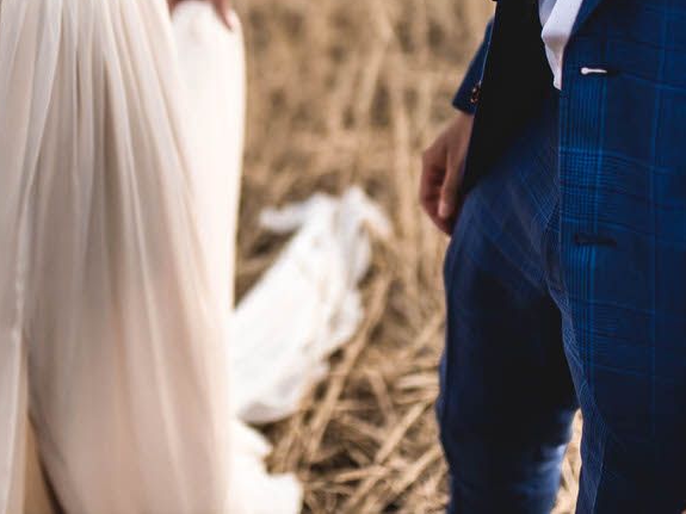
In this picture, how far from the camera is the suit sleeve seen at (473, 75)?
The depth is 6 ft.
